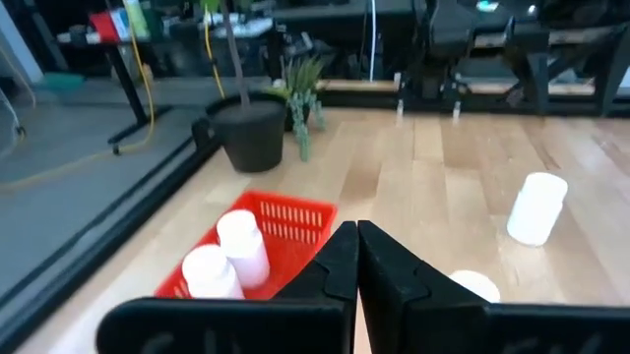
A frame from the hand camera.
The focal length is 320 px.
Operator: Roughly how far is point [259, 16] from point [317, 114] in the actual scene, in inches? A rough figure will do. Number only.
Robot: 71
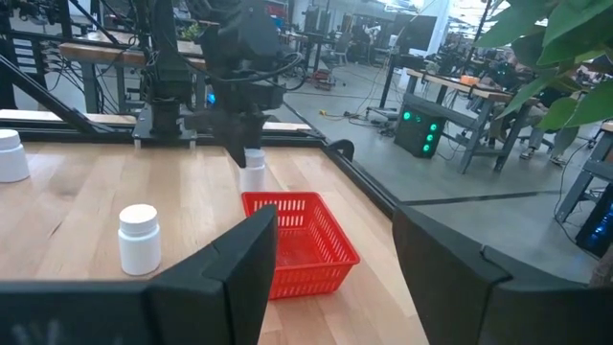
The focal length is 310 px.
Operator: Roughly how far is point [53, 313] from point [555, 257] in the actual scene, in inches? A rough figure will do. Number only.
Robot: 108
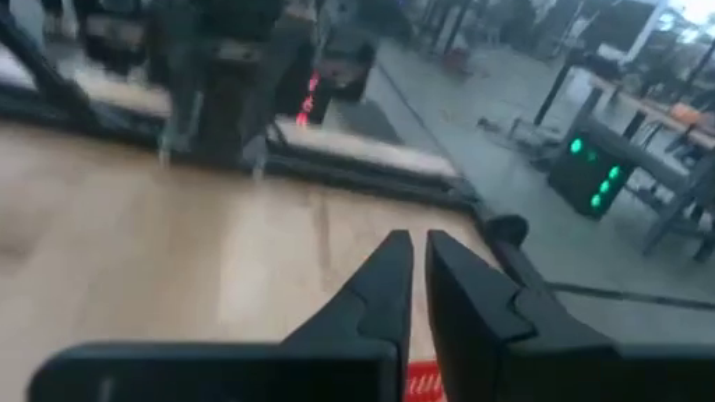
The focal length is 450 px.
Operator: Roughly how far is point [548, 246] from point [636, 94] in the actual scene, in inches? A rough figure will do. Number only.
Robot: 75
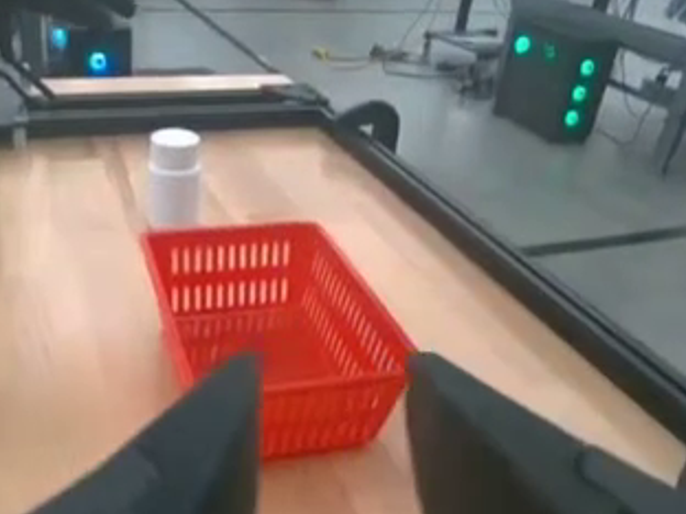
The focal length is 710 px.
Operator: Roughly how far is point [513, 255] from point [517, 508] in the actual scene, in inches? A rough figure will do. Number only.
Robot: 19
